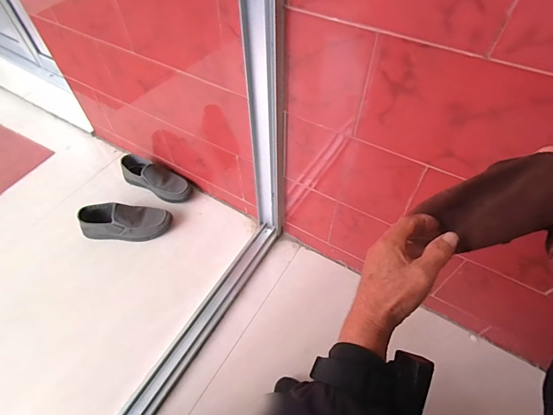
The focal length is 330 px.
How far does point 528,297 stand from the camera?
676 mm

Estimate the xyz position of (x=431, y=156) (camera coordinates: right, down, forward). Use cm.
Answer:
(27.1, -9.0, 57.6)

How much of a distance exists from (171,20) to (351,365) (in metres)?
0.70

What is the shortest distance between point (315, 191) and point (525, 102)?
474mm

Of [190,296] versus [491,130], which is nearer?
[491,130]

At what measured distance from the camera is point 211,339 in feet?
2.86

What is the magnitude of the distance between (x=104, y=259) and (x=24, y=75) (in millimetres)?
1123

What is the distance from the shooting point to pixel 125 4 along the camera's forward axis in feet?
2.37

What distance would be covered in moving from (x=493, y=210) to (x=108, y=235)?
100.6 centimetres

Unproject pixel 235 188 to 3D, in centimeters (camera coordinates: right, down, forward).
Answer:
(-12.9, -6.1, 103.4)

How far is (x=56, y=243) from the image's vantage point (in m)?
1.03

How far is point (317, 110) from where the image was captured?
64.8 cm

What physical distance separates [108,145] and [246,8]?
97.6 centimetres

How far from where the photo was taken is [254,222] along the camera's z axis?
3.572 ft

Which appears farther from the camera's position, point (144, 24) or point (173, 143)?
point (173, 143)

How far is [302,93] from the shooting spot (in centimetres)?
63.7

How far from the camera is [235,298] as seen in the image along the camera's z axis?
36.95 inches

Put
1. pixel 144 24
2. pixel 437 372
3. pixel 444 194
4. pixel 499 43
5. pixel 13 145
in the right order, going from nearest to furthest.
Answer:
1. pixel 444 194
2. pixel 499 43
3. pixel 144 24
4. pixel 437 372
5. pixel 13 145

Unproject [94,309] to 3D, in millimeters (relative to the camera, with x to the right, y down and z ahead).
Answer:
(-516, 288, 934)

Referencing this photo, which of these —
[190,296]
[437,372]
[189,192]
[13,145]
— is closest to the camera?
[437,372]

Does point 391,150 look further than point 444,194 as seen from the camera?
Yes

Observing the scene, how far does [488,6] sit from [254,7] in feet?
1.11

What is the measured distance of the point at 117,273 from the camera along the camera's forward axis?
1.00 meters
